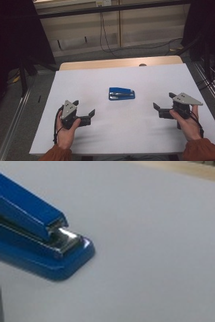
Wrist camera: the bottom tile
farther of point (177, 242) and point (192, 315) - Point (177, 242)
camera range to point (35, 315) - 20.9 cm
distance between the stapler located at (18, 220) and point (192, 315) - 14.6 cm
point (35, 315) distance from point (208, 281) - 12.5 cm
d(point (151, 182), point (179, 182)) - 3.3 cm
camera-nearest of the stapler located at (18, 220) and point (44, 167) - The stapler located at (18, 220)
